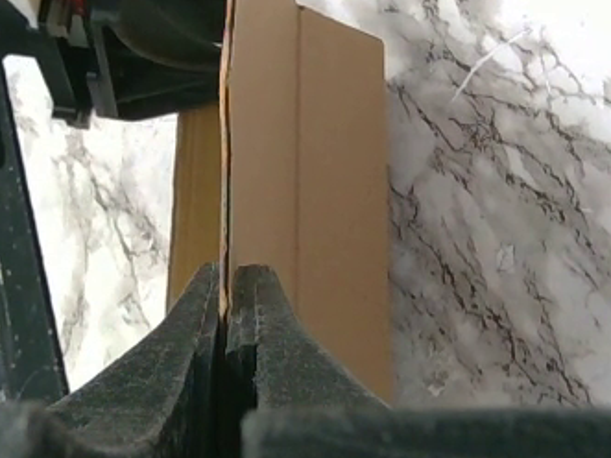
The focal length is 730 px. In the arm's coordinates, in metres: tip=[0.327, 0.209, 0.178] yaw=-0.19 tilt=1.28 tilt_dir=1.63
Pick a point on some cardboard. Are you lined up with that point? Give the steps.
Cardboard: pixel (303, 113)
Spot straight below the gripper: (523, 336)
Gap right in the image: about -0.036 m
Gap up in the image: about 0.071 m
Image right, in the arm's axes = (cos(yaw), sin(yaw)) = (cos(-0.19), sin(-0.19)) = (0.982, -0.189)
Image up, in the arm's axes = (-sin(yaw), cos(yaw)) = (0.189, 0.982)
Move = gap right * image right + gap up * image up = -0.036 * (0.982, -0.189) + 0.071 * (0.189, 0.982) = (-0.022, 0.077) m
New position = tip + move = (0.327, 0.209) + (-0.022, 0.077) = (0.305, 0.286) m
Distance to move = sqrt((-0.022)^2 + 0.077^2) = 0.080 m
Lined up (within 0.02 m)? 0.080 >= 0.02, so no
